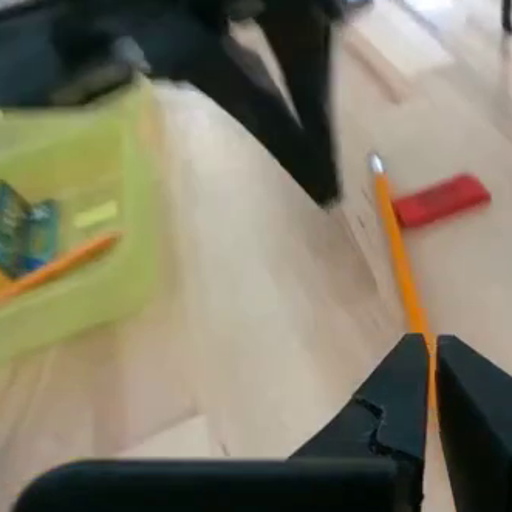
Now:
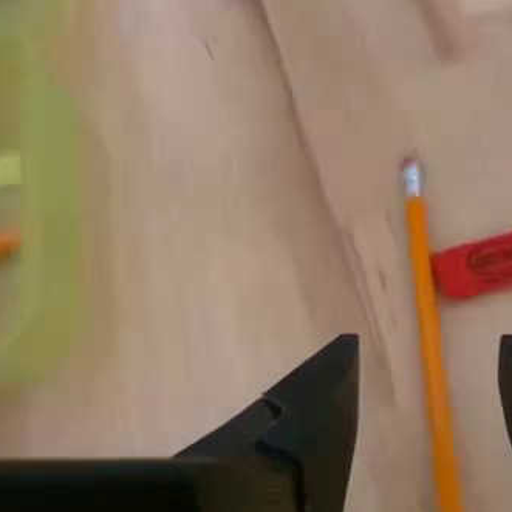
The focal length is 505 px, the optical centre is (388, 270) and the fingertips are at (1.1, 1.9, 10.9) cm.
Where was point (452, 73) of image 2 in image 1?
[401, 109]
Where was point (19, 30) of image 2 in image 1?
[121, 129]
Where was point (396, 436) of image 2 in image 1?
[382, 316]
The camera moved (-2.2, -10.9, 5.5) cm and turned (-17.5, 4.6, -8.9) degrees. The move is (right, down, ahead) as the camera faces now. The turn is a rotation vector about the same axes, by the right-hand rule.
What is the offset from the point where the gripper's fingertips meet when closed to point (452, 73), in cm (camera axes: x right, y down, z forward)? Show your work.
Match in image 1: (401, 109)
Lens distortion: small
With the camera's turn undone = (401, 109) rotated by (17.5, -4.6, 8.9) degrees = (401, -84)
Shift in y = -84 - 73 = -157 px
Pixels from centre = -84 - 270 = -354 px
Depth = (focal length × move down - pixels from centre × move ahead) / shift = (505 × (-10.9) - (-354) × 5.5) / (-157) = (-5504.5 - (-1947)) / (-157) = -3557.5 / (-157) = 22.7 cm
Right of the camera = (x - centre x) × depth / focal length = (452 - 388) × 22.7 / 505 = 2.9 cm
Down from the camera = (y - centre y) × depth / focal length = (73 - 270) × 22.7 / 505 = -8.9 cm
From the fingertips = (right, down, depth) - fingertips = (2.9, -8.9, 22.7) - (1.1, 1.9, 10.9) = (1.8, -10.8, 11.8) cm
Would closing now pinch that exact spot? no
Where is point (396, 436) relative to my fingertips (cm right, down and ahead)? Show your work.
Match in image 1: (382, 316)
Lens distortion: small
With the camera's turn undone = (382, 316) rotated by (17.5, -4.6, 8.9) degrees = (346, 156)
Shift in y = 156 - 436 = -280 px
Pixels from centre = 156 - 270 = -114 px
Depth = (focal length × move down - pixels from centre × move ahead) / shift = (505 × (-10.9) - (-114) × 5.5) / (-280) = (-5504.5 - (-627)) / (-280) = -4877.5 / (-280) = 17.4 cm
Right of the camera = (x - centre x) × depth / focal length = (396 - 388) × 17.4 / 505 = 0.3 cm
Down from the camera = (y - centre y) × depth / focal length = (436 - 270) × 17.4 / 505 = 5.7 cm
From the fingertips = (right, down, depth) - fingertips = (0.3, 5.7, 17.4) - (1.1, 1.9, 10.9) = (-0.8, 3.8, 6.5) cm
Would closing now pinch that exact spot? no
